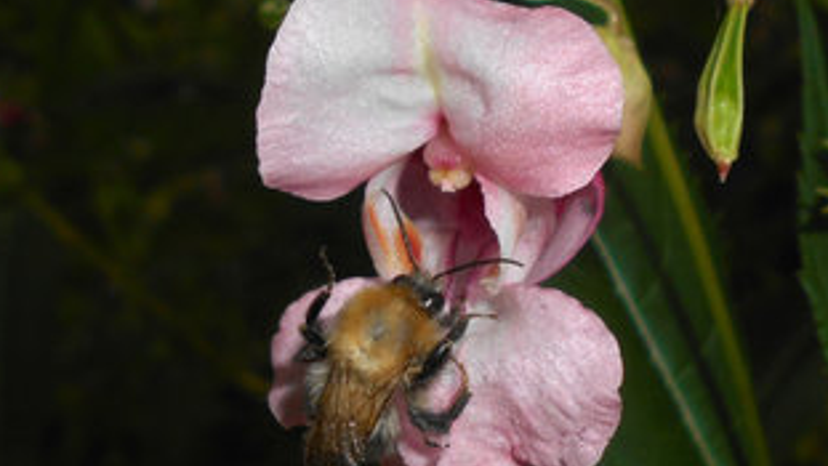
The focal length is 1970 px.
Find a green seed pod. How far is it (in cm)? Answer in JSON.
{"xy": [722, 91], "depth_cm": 16.0}
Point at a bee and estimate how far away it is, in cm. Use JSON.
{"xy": [379, 366], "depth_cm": 17.8}
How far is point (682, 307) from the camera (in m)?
0.200
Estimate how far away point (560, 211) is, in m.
0.176
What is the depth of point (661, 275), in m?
0.200
